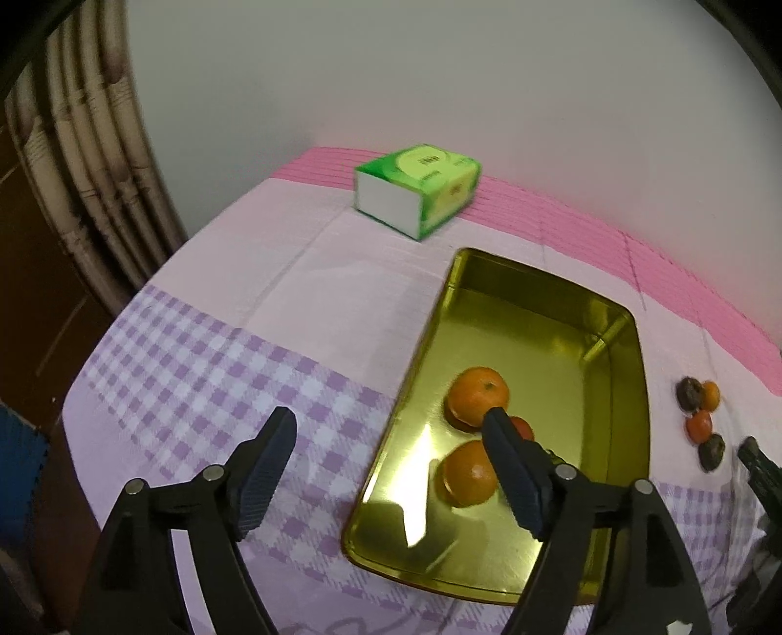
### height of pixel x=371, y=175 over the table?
0.055 metres

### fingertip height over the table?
0.070 metres

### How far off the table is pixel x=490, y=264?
0.039 metres

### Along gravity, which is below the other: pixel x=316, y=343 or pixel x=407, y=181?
pixel x=316, y=343

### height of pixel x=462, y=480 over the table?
0.027 metres

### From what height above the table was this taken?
0.197 metres

